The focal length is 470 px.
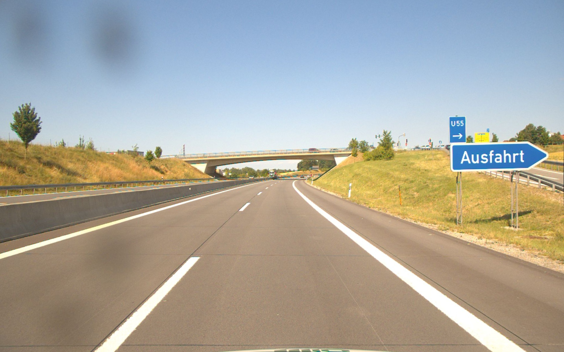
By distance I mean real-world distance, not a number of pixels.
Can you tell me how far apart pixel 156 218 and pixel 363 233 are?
7.66 m

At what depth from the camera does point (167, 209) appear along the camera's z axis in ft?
69.0

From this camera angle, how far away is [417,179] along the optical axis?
41.2 m

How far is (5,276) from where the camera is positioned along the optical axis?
702 centimetres

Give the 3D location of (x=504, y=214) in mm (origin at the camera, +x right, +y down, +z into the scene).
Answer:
(9091, 1634, 19766)

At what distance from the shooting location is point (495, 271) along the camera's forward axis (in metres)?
7.68

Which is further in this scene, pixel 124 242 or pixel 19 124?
pixel 19 124

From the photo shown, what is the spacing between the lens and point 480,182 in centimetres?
3039

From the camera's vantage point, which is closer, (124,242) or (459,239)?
(124,242)

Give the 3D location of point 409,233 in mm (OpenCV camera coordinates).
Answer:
(3336, 1549, 12862)

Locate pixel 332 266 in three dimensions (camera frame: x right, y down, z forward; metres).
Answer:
(0.78, 1.50, 8.02)

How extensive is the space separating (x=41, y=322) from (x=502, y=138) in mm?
13810

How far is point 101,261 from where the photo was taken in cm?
836

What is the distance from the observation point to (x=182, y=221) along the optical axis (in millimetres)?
15745

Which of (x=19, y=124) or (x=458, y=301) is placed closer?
(x=458, y=301)

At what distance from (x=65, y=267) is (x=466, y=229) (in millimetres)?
10539

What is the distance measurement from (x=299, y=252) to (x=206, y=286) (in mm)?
3263

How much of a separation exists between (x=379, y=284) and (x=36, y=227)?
31.2 feet

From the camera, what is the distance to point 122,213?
1845 centimetres

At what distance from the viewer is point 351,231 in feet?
43.9

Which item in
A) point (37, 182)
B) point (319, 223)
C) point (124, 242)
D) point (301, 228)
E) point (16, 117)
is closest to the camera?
point (124, 242)

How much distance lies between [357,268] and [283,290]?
1.92 meters

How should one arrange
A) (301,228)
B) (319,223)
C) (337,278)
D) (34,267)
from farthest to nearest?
(319,223), (301,228), (34,267), (337,278)
